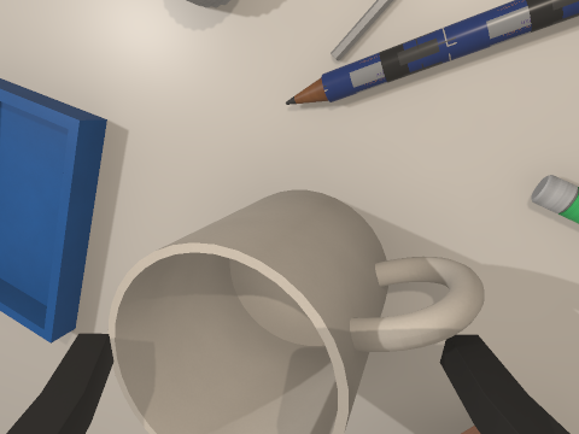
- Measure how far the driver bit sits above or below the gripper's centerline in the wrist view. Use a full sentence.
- The up/down move of the end effector in its own frame that lines it up with the driver bit is 9 cm up.
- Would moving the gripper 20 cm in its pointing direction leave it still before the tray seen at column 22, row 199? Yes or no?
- no
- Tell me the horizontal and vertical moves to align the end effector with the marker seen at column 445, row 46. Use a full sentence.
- For a straight-on approach to the marker seen at column 445, row 46, shift the end effector 6 cm to the right and 8 cm up.
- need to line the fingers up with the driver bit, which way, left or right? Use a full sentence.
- Aligning the TCP with the driver bit requires a shift to the right.
